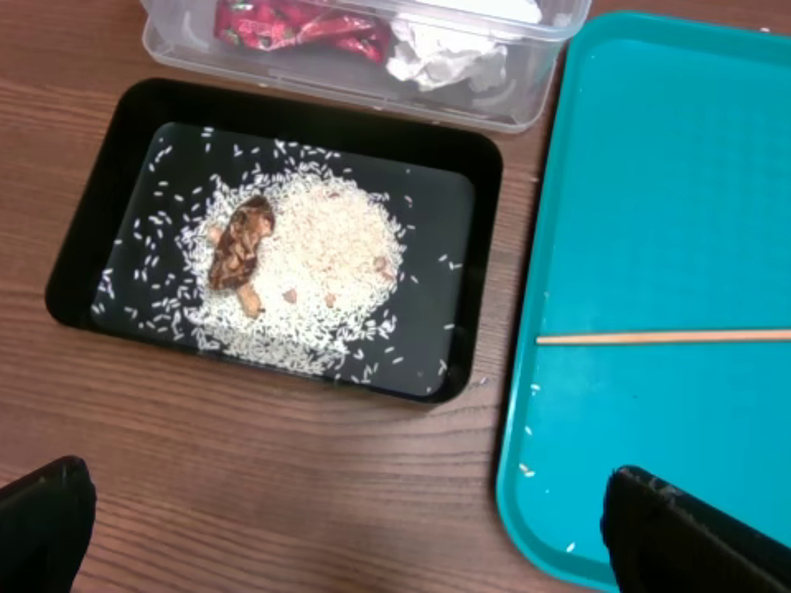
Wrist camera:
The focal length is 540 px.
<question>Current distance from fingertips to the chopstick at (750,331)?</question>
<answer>Approx. 37.1 centimetres</answer>
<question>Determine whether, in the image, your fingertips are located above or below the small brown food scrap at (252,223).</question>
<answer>Below</answer>
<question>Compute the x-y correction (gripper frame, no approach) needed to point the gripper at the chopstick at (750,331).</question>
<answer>Right by 26.6 centimetres, down by 10.3 centimetres</answer>
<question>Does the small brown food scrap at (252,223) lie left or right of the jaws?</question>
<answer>Left</answer>
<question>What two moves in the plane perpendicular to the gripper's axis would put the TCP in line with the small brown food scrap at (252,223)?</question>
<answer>Left by 6.7 centimetres, down by 4.3 centimetres</answer>
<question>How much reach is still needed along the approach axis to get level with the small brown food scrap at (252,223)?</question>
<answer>Approx. 28.2 centimetres</answer>
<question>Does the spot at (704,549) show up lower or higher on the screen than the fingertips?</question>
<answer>Lower</answer>
